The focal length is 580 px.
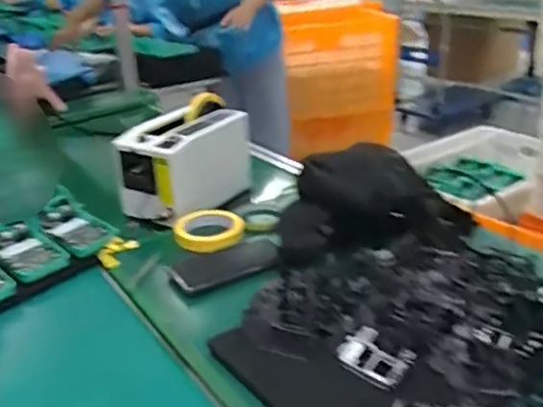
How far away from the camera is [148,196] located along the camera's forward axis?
100.8 cm

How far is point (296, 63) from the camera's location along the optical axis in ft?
8.527

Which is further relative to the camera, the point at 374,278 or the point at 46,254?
the point at 46,254

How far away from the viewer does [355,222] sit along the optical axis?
0.812m

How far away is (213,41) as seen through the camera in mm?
2447

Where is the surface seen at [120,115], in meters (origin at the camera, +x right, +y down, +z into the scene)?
(-0.457, -0.267, 1.740)

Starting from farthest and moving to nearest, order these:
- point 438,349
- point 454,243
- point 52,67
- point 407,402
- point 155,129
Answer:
point 52,67
point 155,129
point 454,243
point 438,349
point 407,402

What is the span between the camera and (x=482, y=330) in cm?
64.5

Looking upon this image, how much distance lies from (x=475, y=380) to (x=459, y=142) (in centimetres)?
210.5

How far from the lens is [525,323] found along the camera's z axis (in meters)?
0.657

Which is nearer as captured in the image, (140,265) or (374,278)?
(374,278)

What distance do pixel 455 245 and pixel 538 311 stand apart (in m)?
0.122

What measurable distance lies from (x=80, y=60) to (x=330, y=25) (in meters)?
1.149

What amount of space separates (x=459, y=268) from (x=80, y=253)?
0.539 meters

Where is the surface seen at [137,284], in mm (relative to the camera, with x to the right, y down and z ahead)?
(-180, 108, 773)

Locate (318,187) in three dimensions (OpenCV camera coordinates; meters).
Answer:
(0.069, -0.023, 0.863)

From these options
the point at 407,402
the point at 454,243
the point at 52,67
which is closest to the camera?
the point at 407,402

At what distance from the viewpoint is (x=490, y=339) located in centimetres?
64.1

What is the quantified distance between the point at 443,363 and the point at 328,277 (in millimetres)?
168

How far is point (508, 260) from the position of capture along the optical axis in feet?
2.573

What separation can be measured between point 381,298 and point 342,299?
4.3 centimetres

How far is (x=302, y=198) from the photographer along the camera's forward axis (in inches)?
34.20

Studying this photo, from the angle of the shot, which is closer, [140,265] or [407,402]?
[407,402]
